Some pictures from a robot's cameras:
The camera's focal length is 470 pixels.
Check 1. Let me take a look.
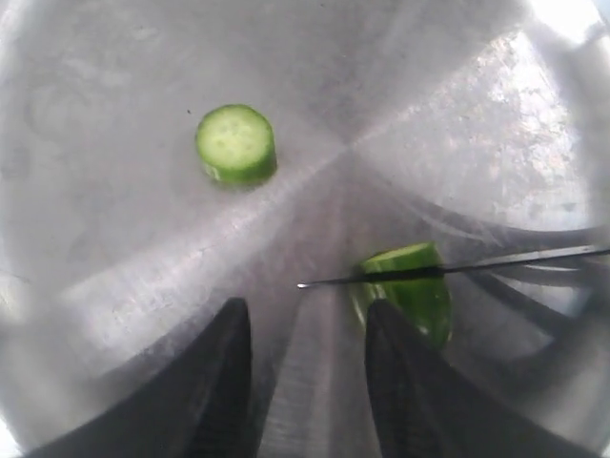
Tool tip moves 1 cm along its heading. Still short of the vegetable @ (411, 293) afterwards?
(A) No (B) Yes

B

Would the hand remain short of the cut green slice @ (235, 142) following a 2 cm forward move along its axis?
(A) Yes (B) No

A

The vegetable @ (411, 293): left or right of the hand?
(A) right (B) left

A

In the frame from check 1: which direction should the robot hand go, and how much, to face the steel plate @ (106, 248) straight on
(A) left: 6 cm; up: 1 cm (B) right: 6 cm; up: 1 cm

A

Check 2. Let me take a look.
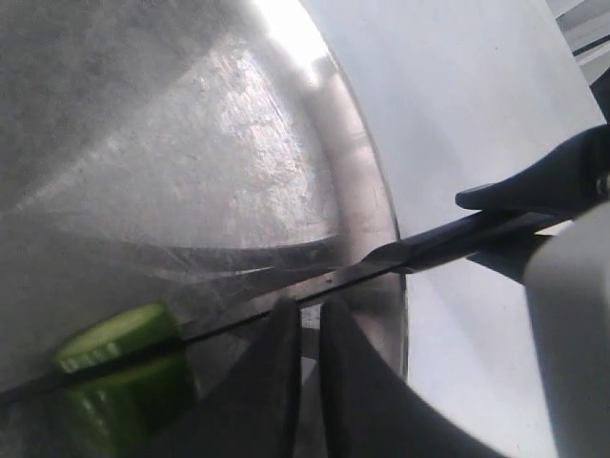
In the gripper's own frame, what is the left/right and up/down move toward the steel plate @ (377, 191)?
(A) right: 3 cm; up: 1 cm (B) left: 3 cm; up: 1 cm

A

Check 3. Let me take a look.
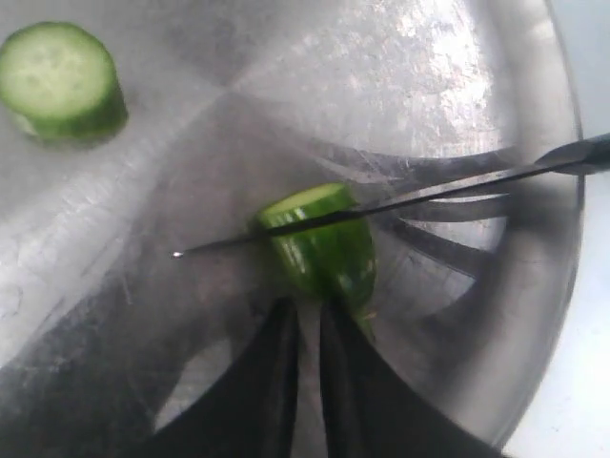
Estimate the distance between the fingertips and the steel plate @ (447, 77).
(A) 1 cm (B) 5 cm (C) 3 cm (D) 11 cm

D

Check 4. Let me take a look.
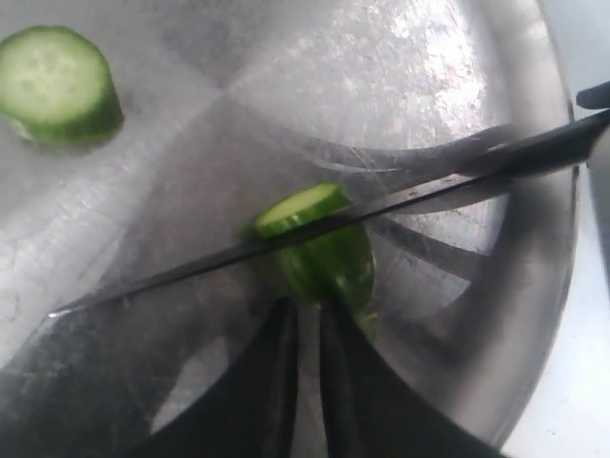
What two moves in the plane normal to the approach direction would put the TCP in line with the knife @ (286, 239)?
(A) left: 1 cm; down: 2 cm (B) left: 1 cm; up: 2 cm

B

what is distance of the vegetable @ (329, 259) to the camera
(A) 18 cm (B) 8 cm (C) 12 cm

C

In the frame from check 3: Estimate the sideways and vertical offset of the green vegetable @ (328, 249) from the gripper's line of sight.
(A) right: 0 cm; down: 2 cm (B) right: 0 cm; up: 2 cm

B

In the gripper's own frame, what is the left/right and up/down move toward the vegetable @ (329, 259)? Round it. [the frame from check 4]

Right: 0 cm; up: 2 cm

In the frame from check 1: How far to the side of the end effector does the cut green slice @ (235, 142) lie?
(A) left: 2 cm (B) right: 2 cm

A

